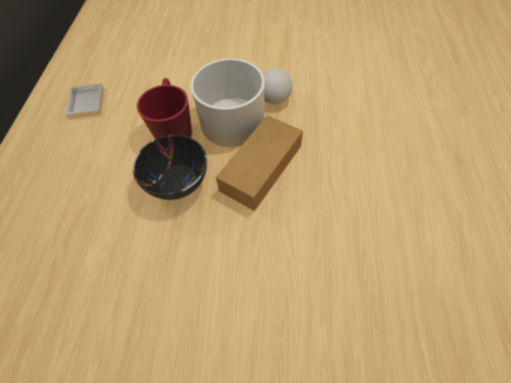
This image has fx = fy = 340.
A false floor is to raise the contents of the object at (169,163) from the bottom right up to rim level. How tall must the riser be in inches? 1.8
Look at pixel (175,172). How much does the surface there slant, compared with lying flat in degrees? 0
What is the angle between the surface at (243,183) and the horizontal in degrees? 0
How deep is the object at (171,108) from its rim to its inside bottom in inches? 2.6
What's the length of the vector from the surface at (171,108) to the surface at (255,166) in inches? 7.5
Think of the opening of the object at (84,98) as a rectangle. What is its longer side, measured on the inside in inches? 2.4
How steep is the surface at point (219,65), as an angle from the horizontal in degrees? 89
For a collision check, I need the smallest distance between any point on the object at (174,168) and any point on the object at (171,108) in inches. 0.4
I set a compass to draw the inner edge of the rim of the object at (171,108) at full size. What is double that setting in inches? 2.8
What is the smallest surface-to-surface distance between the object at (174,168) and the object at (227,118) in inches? 1.5
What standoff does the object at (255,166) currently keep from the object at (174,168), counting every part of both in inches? 0.6
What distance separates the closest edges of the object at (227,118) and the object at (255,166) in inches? 0.3
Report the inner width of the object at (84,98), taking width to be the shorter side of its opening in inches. 1.9
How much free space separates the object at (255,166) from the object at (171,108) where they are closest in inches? 3.8
